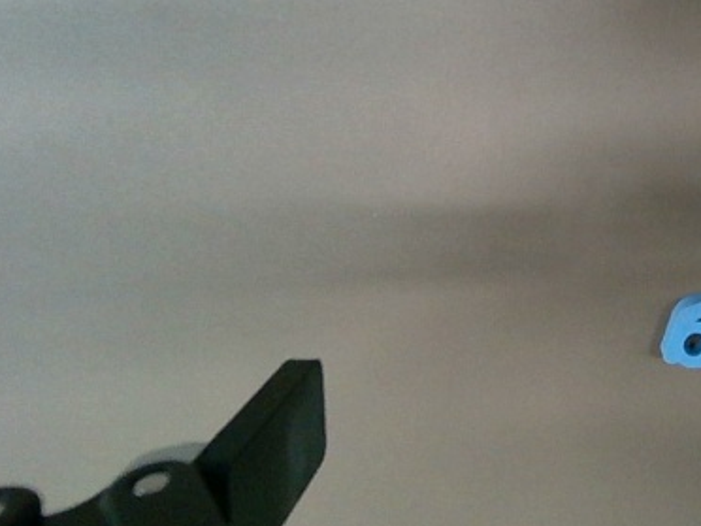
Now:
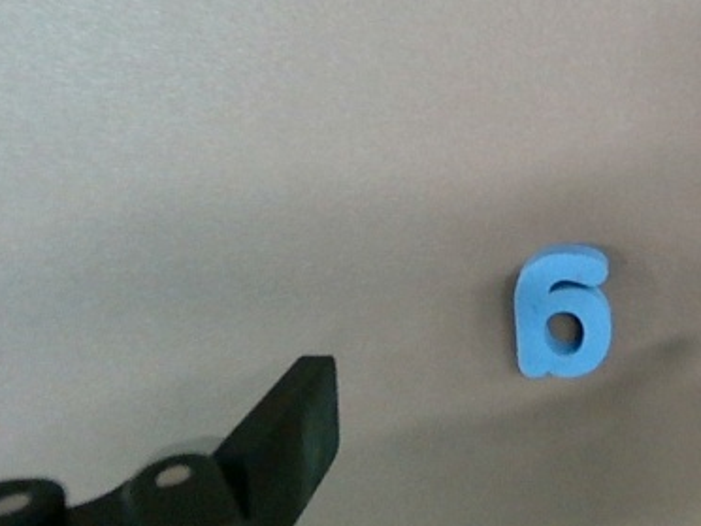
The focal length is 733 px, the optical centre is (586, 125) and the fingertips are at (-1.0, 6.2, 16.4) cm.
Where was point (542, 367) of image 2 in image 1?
[676, 358]
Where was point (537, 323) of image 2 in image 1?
[680, 337]
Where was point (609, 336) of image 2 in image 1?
out of view
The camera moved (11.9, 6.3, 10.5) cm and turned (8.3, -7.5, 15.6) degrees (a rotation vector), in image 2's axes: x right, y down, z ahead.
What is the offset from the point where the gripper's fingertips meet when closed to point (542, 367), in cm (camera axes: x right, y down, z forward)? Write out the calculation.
Same point in image 1: (676, 358)
Lens distortion: small
Corrected for the turn = (676, 358) rotated by (-8.3, 7.5, -15.6) degrees = (864, 440)
Parallax in x = 864 - 542 = 322 px
Pixels from centre = 864 - 586 = 278 px
Depth = (focal length * move right - pixels from centre * move ahead) / parallax = (733 * 11.9 - 278 * 10.5) / 322 = (8722.7 - 2919) / 322 = 5803.7 / 322 = 18.0 cm
Right of the camera = (x - centre x) * depth / focal length = (542 - 586) * 18.0 / 733 = -1.1 cm
Down from the camera = (y - centre y) * depth / focal length = (367 - 125) * 18.0 / 733 = 5.9 cm
Offset = (right, down, depth) - fingertips = (-1.1, 5.9, 18.0) - (-1.0, 6.2, 16.4) = (-0.1, -0.3, 1.6) cm
If I closed now, would that point be between the fingertips? no
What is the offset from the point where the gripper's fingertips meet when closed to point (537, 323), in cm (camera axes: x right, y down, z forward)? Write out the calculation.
Same point in image 1: (680, 337)
Lens distortion: small
Corrected for the turn = (680, 337) rotated by (-8.3, 7.5, -15.6) degrees = (861, 415)
Parallax in x = 861 - 537 = 324 px
Pixels from centre = 861 - 586 = 275 px
Depth = (focal length * move right - pixels from centre * move ahead) / parallax = (733 * 11.9 - 275 * 10.5) / 324 = (8722.7 - 2887.5) / 324 = 5835.2 / 324 = 18.0 cm
Right of the camera = (x - centre x) * depth / focal length = (537 - 586) * 18.0 / 733 = -1.2 cm
Down from the camera = (y - centre y) * depth / focal length = (323 - 125) * 18.0 / 733 = 4.9 cm
Offset = (right, down, depth) - fingertips = (-1.2, 4.9, 18.0) - (-1.0, 6.2, 16.4) = (-0.2, -1.3, 1.6) cm
If I closed now, would that point be between the fingertips? no
